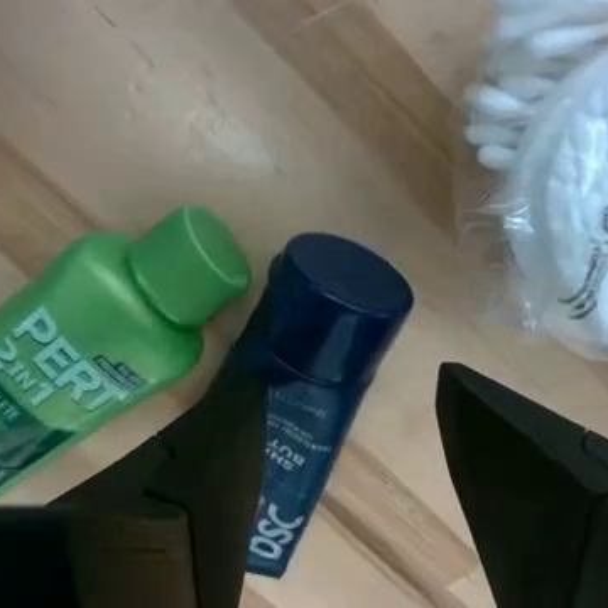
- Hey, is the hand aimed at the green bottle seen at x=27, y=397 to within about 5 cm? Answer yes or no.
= no
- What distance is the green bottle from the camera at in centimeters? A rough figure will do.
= 12
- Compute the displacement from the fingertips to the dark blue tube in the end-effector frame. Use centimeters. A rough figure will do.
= left 1; up 2; back 0
